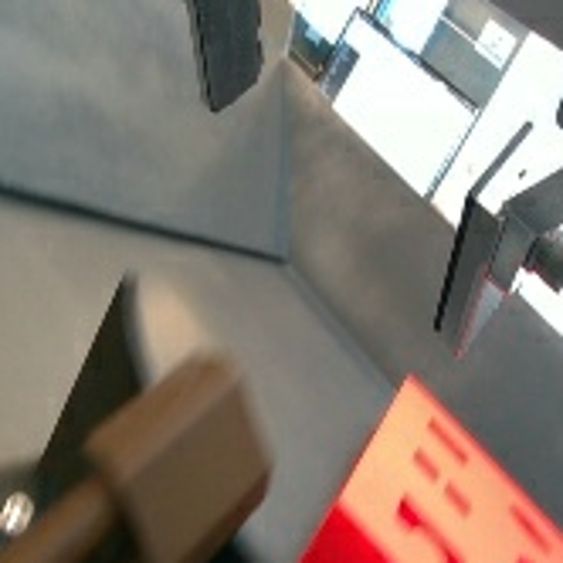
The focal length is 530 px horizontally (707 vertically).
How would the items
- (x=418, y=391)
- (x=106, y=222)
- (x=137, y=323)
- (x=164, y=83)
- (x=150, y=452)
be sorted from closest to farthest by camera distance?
(x=150, y=452) < (x=137, y=323) < (x=106, y=222) < (x=418, y=391) < (x=164, y=83)

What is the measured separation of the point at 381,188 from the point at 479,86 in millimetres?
3552

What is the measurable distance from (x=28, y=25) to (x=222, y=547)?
0.31 m

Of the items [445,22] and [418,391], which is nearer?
[418,391]

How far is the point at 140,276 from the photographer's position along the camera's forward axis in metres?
0.39

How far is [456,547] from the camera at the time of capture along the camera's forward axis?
280 millimetres

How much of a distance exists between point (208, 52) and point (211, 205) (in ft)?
1.19

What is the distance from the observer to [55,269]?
1.061 ft

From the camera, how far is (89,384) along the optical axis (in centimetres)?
20.2

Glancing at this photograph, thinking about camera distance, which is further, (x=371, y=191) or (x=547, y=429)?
(x=371, y=191)

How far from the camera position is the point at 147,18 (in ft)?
1.54

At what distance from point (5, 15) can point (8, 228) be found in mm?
111

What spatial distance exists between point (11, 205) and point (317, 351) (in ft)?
0.91

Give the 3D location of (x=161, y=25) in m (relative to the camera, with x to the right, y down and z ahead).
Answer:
(-0.108, -0.173, 0.483)

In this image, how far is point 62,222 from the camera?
14.48 inches

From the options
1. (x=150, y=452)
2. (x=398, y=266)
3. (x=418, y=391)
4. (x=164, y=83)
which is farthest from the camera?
(x=398, y=266)

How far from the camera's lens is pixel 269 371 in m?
0.41

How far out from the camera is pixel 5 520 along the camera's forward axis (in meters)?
0.18

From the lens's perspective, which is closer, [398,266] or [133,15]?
[133,15]

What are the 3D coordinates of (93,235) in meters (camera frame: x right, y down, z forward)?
(-0.133, -0.024, 0.382)

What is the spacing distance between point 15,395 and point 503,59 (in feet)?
13.26

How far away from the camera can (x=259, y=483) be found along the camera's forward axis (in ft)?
0.52

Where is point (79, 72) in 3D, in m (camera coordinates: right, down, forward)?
(-0.149, -0.116, 0.398)
